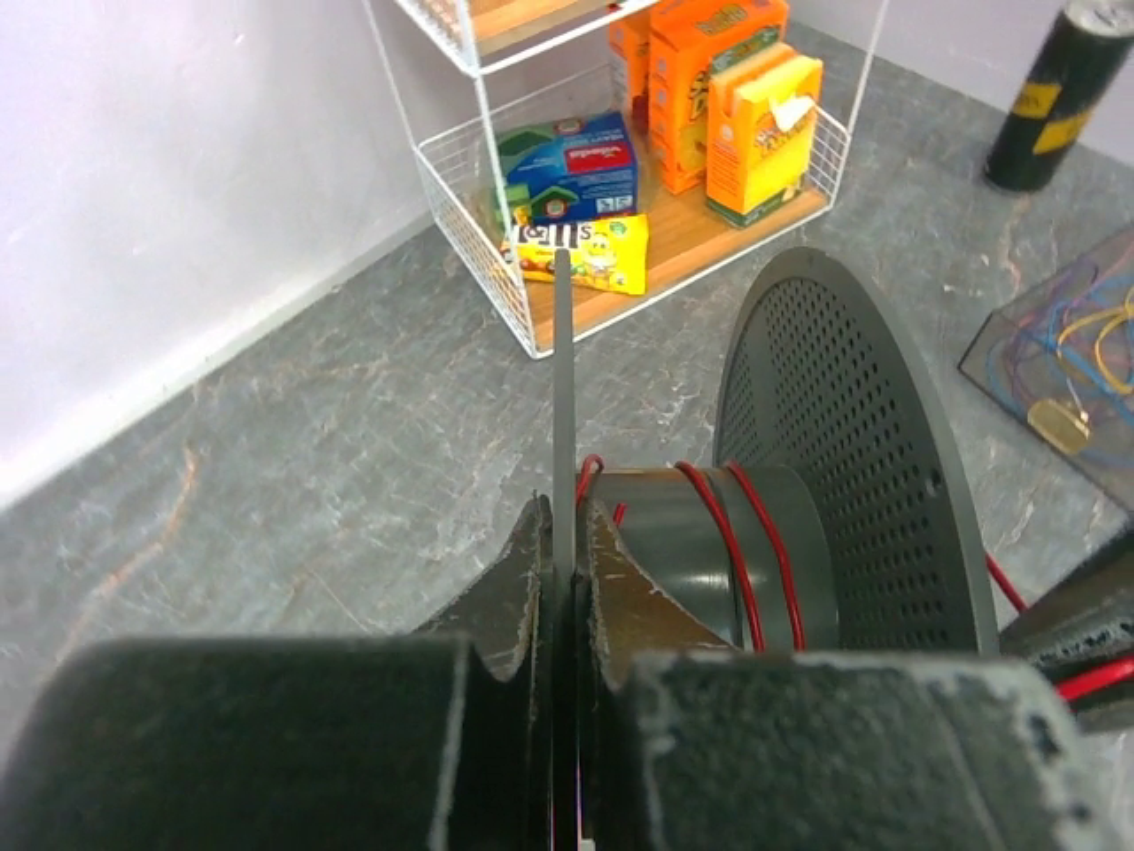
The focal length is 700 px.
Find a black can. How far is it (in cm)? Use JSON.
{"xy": [1088, 43], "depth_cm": 48.9}
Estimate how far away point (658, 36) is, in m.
0.520
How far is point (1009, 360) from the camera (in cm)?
47.4
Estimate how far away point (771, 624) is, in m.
0.167
